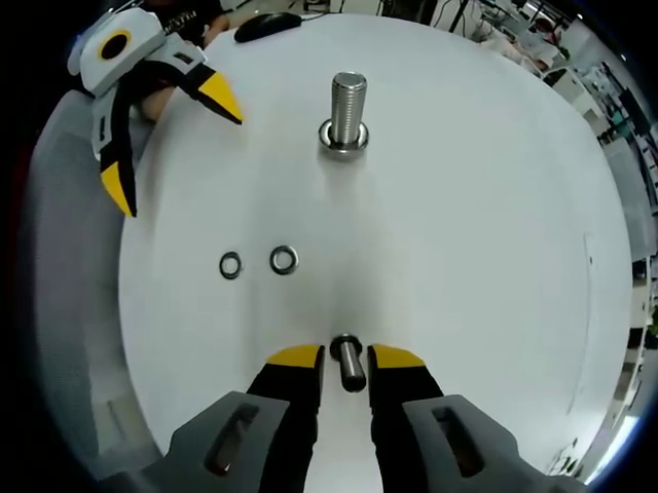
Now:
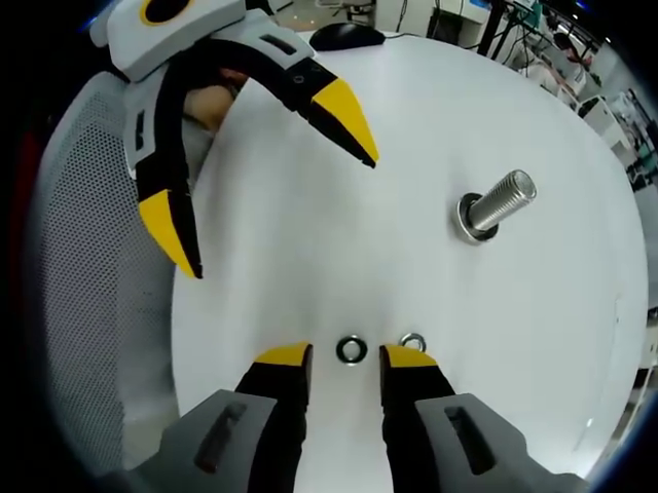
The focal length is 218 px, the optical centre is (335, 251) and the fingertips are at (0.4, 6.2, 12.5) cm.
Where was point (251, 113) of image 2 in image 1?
[180, 106]
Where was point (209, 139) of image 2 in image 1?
[149, 131]
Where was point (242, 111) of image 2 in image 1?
[174, 105]
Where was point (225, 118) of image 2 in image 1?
[162, 113]
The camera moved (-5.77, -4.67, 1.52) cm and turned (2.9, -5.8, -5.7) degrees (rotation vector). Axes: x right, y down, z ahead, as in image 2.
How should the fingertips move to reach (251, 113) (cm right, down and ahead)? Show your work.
Match in image 1: (180, 106)
Lens distortion: too large to triangulate
Depth by eye ~ 17.2 cm
Right of the camera ~ -8.3 cm
Down from the camera ~ -13.7 cm
Offset = (right, down, depth) - fingertips = (-8.3, -13.7, 17.2) - (0.4, 6.2, 12.5) = (-8.7, -19.9, 4.7) cm
Is that point where the fingertips would close? no
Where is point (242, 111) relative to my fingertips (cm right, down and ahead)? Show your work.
Match in image 1: (174, 105)
Lens distortion: too large to triangulate
Depth by eye ~ 17.4 cm
Right of the camera ~ -9.6 cm
Down from the camera ~ -14.3 cm
Offset = (right, down, depth) - fingertips = (-9.6, -14.3, 17.4) - (0.4, 6.2, 12.5) = (-10.0, -20.5, 4.9) cm
Is that point where the fingertips would close? no
